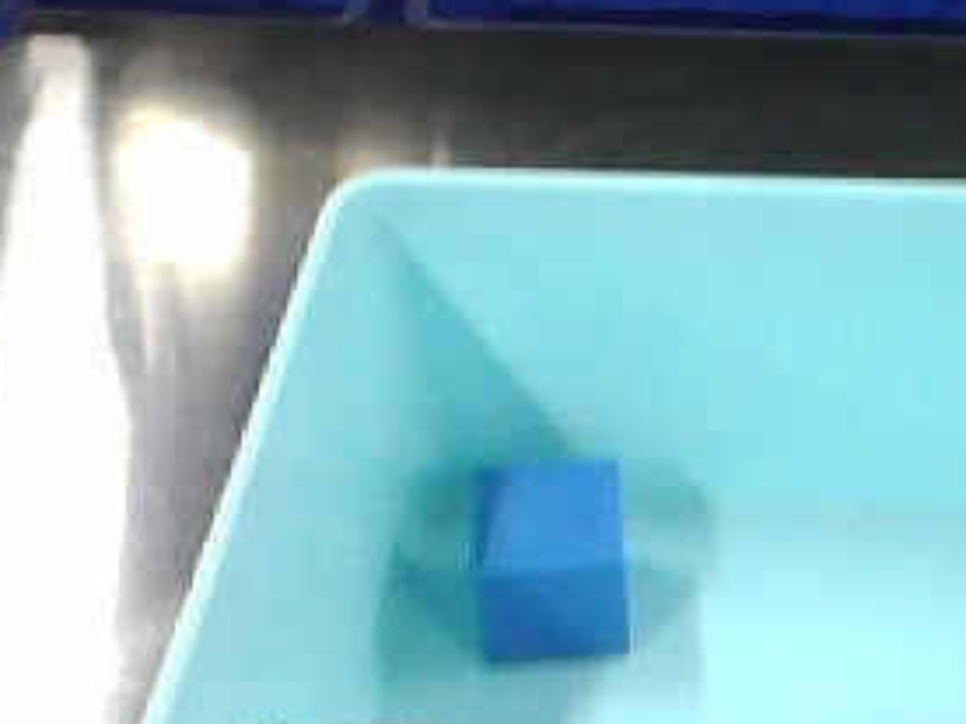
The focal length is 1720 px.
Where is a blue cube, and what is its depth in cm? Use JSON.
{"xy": [547, 519], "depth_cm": 39.8}
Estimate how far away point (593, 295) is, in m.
0.410
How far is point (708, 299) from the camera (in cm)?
40.9
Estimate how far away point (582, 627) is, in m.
0.402
